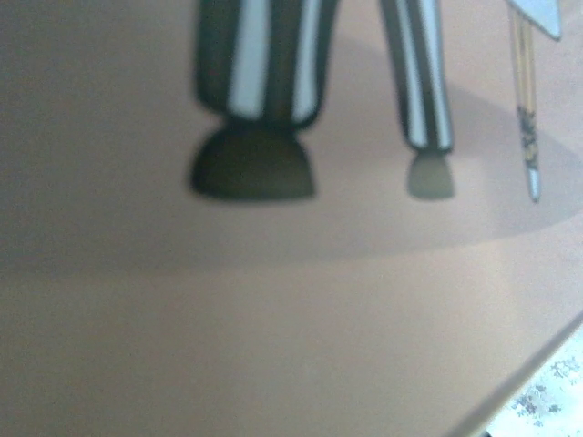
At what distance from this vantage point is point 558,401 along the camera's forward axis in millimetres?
511

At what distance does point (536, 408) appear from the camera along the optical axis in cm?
51.7
